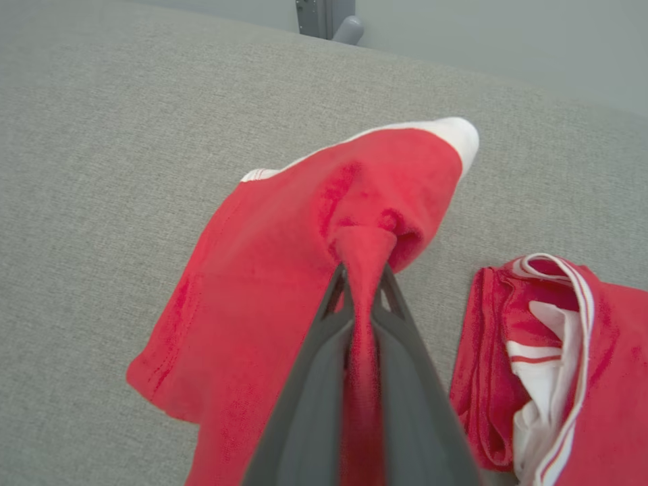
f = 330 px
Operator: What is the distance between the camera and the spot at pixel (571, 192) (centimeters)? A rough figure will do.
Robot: 25 centimeters
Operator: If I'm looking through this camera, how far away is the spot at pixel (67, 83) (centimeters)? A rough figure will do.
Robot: 30 centimeters
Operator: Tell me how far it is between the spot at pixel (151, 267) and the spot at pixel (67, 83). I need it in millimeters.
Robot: 200 millimeters
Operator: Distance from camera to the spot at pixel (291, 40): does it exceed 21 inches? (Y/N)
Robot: N
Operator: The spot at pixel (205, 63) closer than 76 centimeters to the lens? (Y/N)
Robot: Y
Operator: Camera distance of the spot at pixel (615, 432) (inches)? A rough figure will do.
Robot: 7 inches
